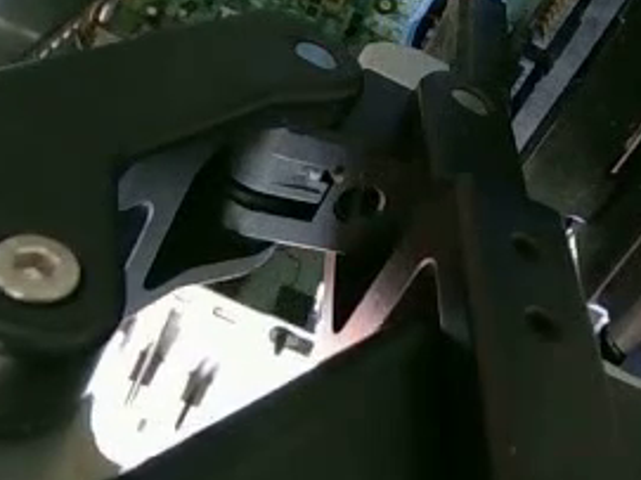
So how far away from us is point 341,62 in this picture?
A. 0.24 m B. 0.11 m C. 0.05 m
B.
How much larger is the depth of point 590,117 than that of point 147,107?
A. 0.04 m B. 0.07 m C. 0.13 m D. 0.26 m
A.
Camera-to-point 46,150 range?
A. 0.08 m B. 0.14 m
A.
